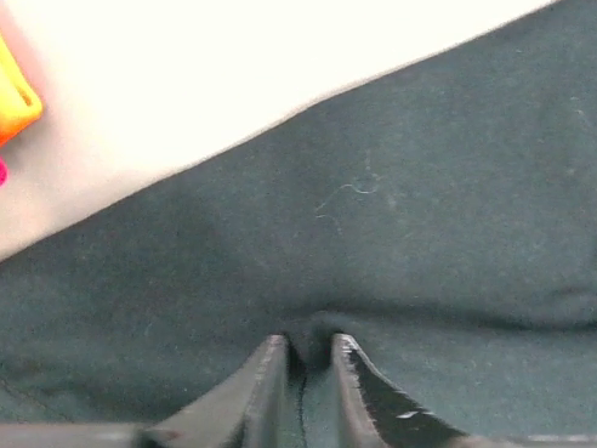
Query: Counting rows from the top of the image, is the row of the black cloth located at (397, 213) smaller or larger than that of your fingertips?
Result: Smaller
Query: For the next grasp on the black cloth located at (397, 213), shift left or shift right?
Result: Right
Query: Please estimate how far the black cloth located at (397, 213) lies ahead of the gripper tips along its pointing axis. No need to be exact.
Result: 30mm
